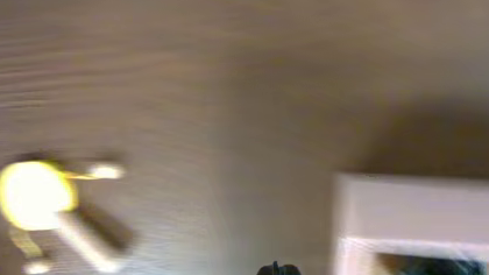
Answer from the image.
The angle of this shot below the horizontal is 75°.
